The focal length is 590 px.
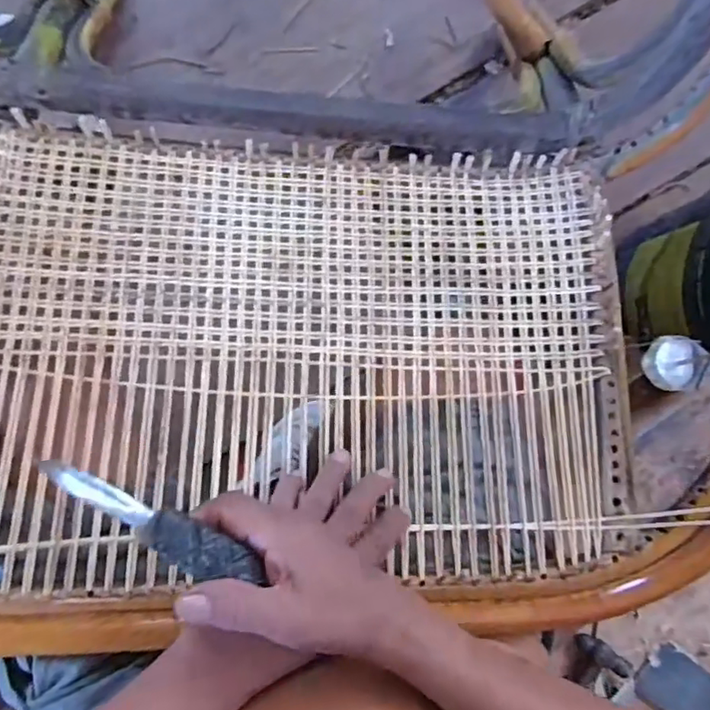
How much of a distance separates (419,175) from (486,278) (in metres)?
0.11

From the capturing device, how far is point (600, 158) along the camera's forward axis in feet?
1.75

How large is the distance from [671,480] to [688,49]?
14.40 inches

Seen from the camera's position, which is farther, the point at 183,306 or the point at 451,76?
the point at 451,76

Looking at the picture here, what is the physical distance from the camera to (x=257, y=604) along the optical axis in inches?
11.23

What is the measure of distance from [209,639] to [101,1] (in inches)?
25.43

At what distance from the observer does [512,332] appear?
0.48 meters

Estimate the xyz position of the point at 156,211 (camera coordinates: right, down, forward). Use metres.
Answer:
(-0.162, -0.116, 0.485)

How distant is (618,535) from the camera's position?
0.44 meters

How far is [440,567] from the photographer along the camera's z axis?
427mm

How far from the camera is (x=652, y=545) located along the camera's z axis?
1.416 feet

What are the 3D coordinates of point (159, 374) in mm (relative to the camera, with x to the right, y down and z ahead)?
(-149, 16, 442)

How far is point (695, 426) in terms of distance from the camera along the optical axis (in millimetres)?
559

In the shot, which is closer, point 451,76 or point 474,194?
point 474,194

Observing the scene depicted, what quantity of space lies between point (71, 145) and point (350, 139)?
0.23m

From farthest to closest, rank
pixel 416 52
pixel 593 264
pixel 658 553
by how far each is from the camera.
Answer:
pixel 416 52
pixel 593 264
pixel 658 553

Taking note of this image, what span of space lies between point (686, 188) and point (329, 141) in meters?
0.65

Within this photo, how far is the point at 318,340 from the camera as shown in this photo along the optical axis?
46.8 cm

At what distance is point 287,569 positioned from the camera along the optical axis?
0.29 m

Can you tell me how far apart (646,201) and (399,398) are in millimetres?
664

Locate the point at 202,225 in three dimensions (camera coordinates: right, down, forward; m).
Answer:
(-0.126, -0.104, 0.488)

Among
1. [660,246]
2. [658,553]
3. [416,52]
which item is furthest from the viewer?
[416,52]

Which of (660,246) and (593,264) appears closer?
(593,264)
